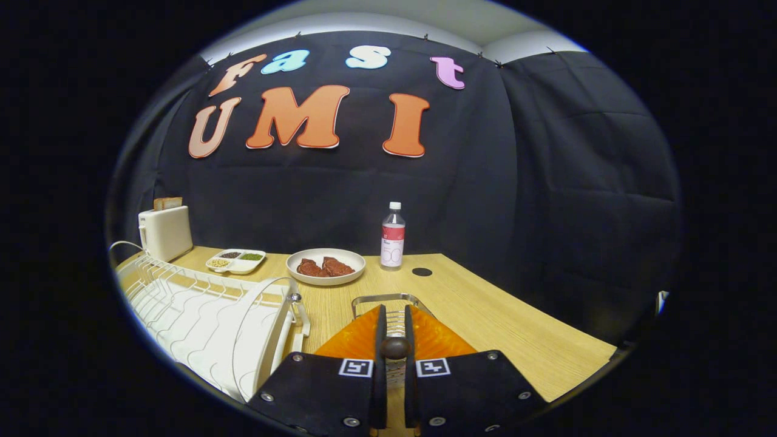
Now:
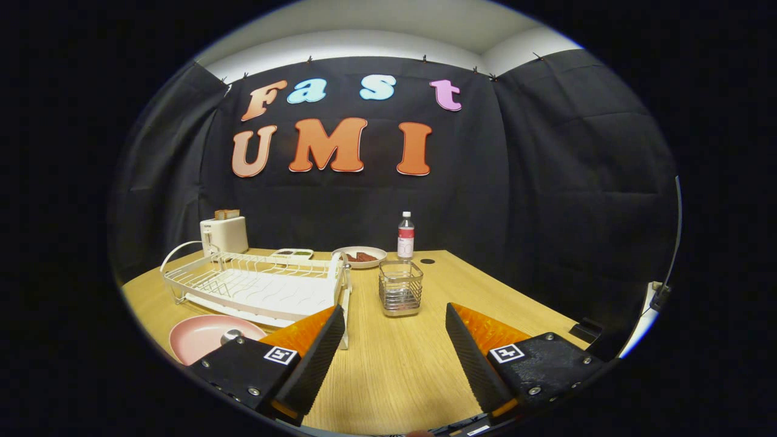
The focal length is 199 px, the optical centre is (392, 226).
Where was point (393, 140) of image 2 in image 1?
[381, 113]
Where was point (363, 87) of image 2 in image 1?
[350, 56]
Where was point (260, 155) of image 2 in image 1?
[217, 130]
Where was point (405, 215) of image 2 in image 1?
[393, 207]
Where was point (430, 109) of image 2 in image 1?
[429, 83]
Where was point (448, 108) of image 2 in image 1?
[450, 85]
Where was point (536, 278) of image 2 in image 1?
[543, 287]
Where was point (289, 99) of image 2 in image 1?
[263, 70]
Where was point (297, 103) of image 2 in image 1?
[270, 73]
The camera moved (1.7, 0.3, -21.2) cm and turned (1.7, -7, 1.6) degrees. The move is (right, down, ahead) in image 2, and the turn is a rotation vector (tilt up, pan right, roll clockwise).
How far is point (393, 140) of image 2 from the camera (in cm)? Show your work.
Same point in image 1: (381, 113)
Lens distortion: too large to triangulate
Depth ≈ 82.2 cm
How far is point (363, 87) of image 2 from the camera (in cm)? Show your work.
Same point in image 1: (350, 56)
Lens distortion: too large to triangulate
Depth ≈ 76.5 cm
